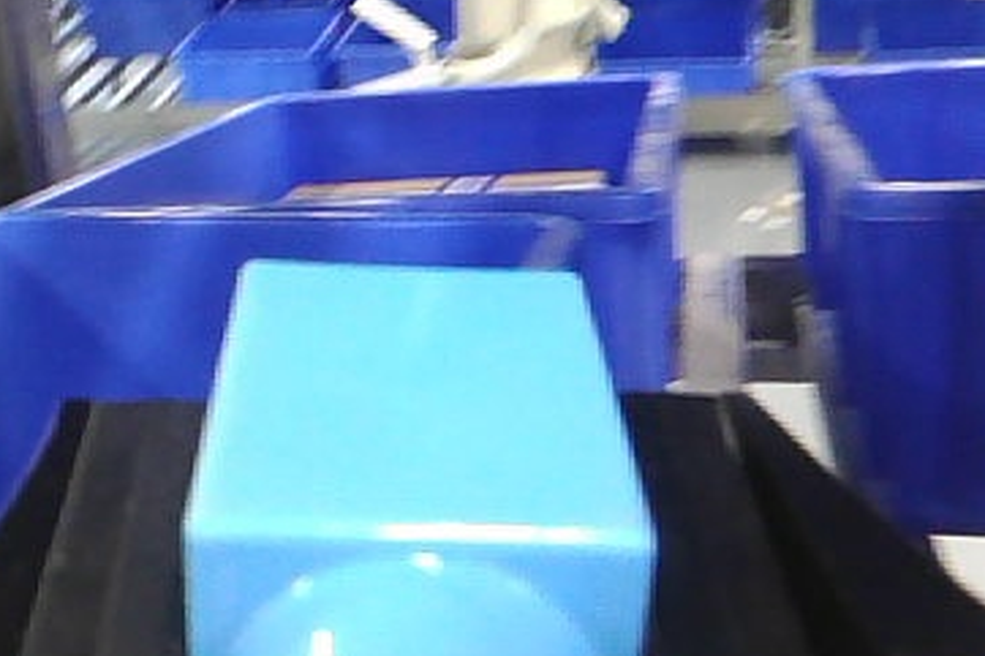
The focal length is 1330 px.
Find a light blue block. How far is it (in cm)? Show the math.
Pixel: (420, 529)
Edge pixels: (186, 544), (651, 544)
Span in the image = 651 - 186 = 465 px
True span ≈ 3.0 cm
Distance from the camera = focal length × true span / span in the image = 1330 × 3.0 / 465 = 8.6 cm
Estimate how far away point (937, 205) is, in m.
0.60
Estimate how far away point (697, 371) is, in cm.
81.7
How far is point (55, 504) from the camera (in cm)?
10.1
